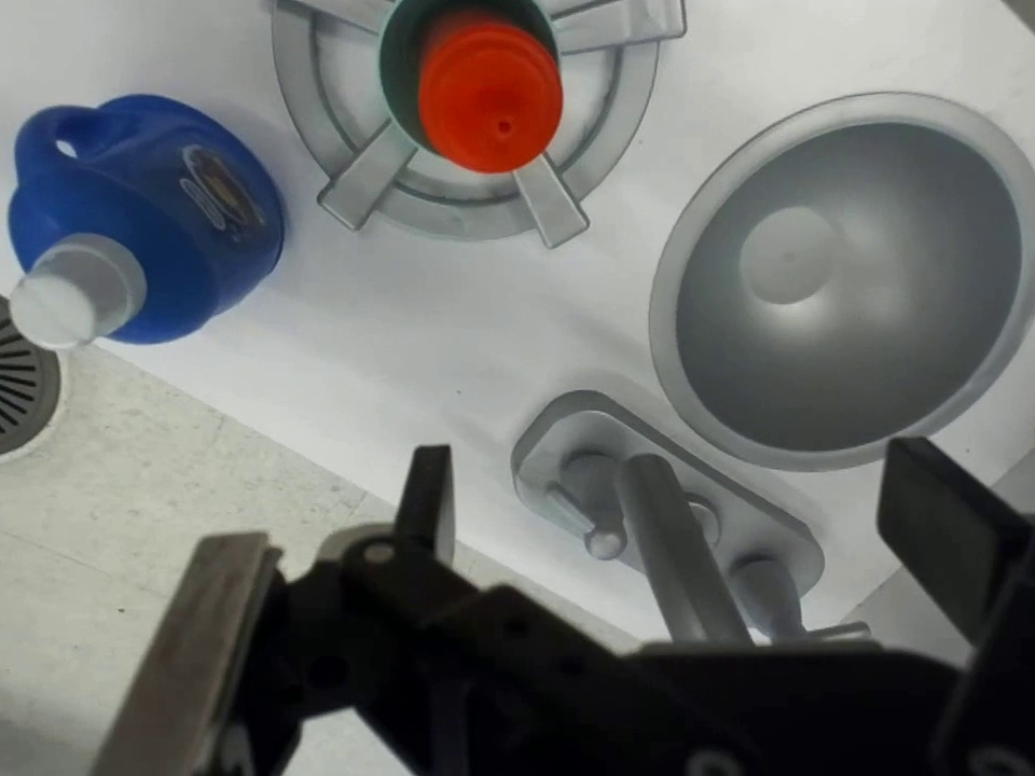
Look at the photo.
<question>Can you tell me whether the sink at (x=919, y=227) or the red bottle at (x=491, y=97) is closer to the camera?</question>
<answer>the red bottle</answer>
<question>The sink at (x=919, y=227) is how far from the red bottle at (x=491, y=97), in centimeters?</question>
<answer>approx. 21.5 cm</answer>
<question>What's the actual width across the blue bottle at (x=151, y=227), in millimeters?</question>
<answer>approx. 93 mm</answer>
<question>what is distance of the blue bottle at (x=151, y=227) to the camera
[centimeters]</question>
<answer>approx. 23.1 cm</answer>
